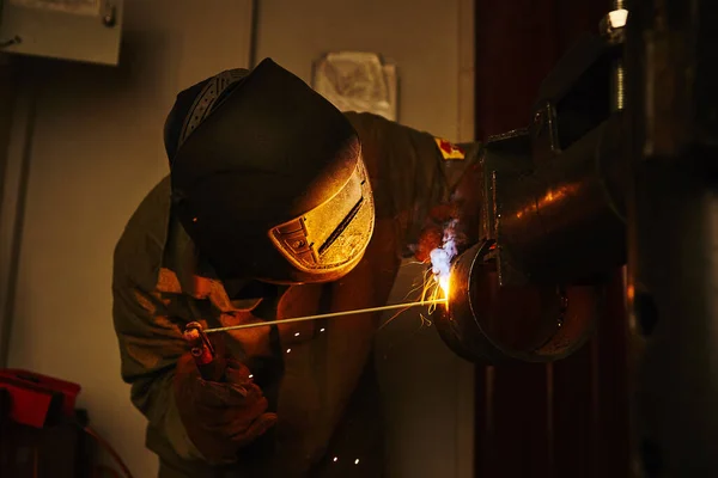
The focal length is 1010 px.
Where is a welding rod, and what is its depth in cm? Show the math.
Pixel: (328, 316)
Endpoints: (204, 330), (445, 299)
Span in pixels = √((445 − 204)² + (330 − 299)²) = 243 px
True span ≈ 29.7 cm
Distance = focal length × true span ÷ span in pixels = 1010 × 29.7 ÷ 243 = 123.4 cm
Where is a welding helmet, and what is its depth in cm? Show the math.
Pixel: (268, 178)
Endpoints: (201, 83), (340, 276)
Span in pixels = √((340 − 201)² + (276 − 83)²) = 238 px
True span ≈ 30.4 cm
Distance = focal length × true span ÷ span in pixels = 1010 × 30.4 ÷ 238 = 129.0 cm
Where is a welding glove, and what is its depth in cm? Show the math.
Pixel: (220, 409)
Endpoints: (180, 359), (248, 443)
Span in pixels = √((248 − 180)² + (443 − 359)²) = 108 px
True span ≈ 15.3 cm
Distance = focal length × true span ÷ span in pixels = 1010 × 15.3 ÷ 108 = 143.1 cm
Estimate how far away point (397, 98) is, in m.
1.88
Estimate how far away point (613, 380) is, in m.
1.41
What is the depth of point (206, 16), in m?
1.78
